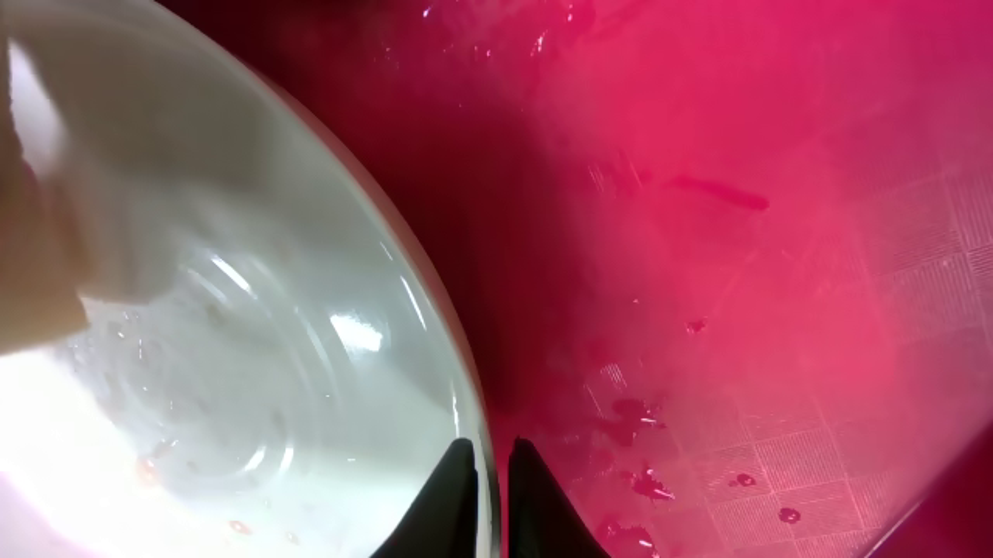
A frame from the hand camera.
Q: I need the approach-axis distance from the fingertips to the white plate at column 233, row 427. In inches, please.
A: 1 inch
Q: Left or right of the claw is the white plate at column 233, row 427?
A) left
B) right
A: A)
